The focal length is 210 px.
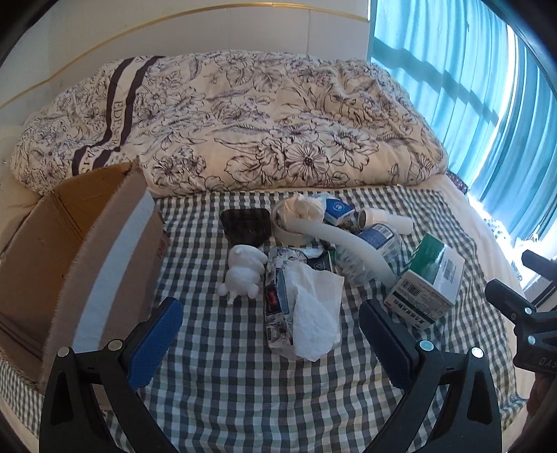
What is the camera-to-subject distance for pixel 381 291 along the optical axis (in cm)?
26.7

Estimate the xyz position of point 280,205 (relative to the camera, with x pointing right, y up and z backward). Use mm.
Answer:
(17, 53, -337)

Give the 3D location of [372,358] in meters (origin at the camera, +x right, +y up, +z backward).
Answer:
(0.120, -0.140, -0.202)

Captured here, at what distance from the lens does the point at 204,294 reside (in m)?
0.27

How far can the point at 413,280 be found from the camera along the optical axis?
200 millimetres

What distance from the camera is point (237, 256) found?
0.27 m

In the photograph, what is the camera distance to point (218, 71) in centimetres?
51.8

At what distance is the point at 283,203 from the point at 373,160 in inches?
8.93

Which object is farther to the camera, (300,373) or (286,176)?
(286,176)

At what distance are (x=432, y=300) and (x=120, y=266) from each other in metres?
0.34

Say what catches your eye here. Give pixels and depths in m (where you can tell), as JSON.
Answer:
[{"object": "tissue pack", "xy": [299, 307], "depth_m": 0.203}, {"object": "cardboard box", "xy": [70, 244]}]

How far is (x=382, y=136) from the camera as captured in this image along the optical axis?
0.40 m

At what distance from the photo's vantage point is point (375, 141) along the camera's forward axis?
39.1cm

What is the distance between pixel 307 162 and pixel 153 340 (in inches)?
15.20

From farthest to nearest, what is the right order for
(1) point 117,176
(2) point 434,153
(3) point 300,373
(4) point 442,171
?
(4) point 442,171 → (2) point 434,153 → (1) point 117,176 → (3) point 300,373

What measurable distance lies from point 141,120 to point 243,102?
32.0 centimetres

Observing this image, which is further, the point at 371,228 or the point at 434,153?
the point at 434,153

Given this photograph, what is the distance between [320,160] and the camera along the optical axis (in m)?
0.39
